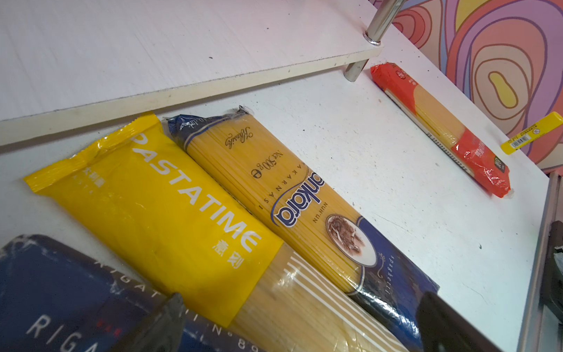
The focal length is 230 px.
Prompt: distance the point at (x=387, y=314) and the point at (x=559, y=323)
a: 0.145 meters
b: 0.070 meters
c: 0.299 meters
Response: c

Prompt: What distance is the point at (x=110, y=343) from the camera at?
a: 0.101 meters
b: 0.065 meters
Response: a

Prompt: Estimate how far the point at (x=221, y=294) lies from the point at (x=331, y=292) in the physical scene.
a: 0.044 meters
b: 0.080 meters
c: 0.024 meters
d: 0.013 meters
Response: b

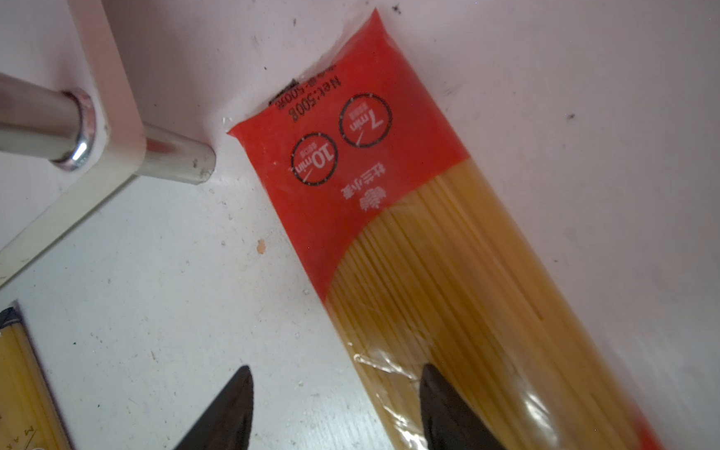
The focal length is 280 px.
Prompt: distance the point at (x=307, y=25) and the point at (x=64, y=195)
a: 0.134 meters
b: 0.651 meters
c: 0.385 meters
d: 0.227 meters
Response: a

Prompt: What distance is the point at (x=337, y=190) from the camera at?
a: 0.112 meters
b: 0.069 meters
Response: a

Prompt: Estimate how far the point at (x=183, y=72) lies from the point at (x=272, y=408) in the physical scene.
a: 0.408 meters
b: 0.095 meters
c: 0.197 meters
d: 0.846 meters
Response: c

